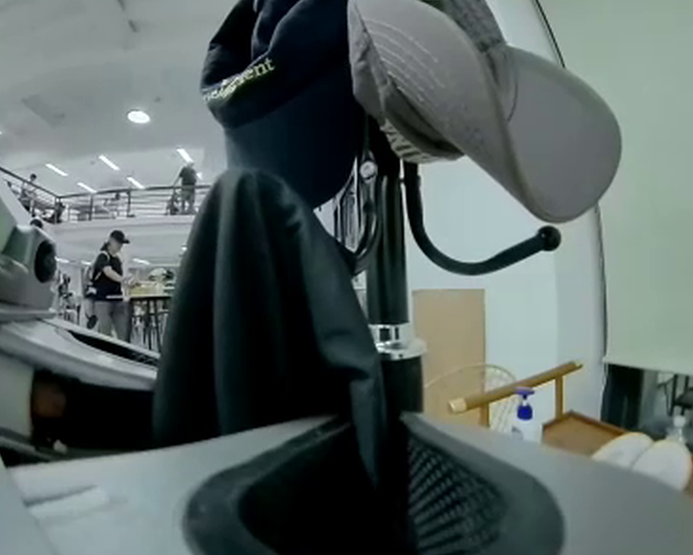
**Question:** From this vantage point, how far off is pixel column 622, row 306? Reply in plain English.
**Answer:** I'd estimate 63.3 cm.

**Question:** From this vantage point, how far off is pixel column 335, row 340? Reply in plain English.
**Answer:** I'd estimate 10.1 cm.

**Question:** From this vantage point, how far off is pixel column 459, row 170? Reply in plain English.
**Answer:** I'd estimate 117.5 cm.

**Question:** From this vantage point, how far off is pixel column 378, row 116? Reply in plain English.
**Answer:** I'd estimate 15.9 cm.

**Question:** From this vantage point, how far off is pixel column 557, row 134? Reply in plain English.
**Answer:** I'd estimate 12.7 cm.

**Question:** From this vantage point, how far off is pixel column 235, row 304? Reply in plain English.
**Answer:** I'd estimate 10.0 cm.

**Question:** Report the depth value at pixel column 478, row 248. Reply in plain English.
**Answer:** The camera is 106.6 cm from pixel column 478, row 248.

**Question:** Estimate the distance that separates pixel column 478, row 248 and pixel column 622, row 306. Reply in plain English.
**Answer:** Just about 56.6 cm.

